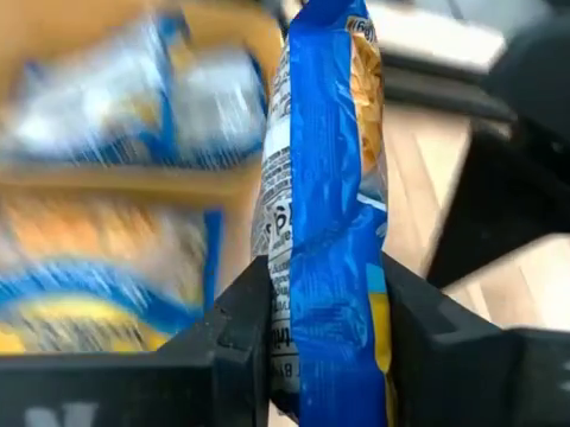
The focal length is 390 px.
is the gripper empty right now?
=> no, it's holding a packet.
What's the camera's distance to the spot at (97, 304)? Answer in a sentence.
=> Along the camera's viewing axis, the spot at (97, 304) is 19.0 centimeters out.
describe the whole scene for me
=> a black gripper is holding up a shiny blue packet with white and orange-yellow parts and some printed text. behind it on the left, blurry packets sit in brown compartments that look like a box. on the right there's a dark blurry shape over a light wood-like surface.
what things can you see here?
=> a shiny blue packet held in black gripper fingers, more packets in brown compartments, and a blurry dark object on the right.
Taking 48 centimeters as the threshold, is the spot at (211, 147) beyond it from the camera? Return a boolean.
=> false
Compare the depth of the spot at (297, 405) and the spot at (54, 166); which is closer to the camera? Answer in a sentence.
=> Weighing the spot at (297, 405) against the spot at (54, 166) for camera distance, the nearer is the spot at (297, 405).
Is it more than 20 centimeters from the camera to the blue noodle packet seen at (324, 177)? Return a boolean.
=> false
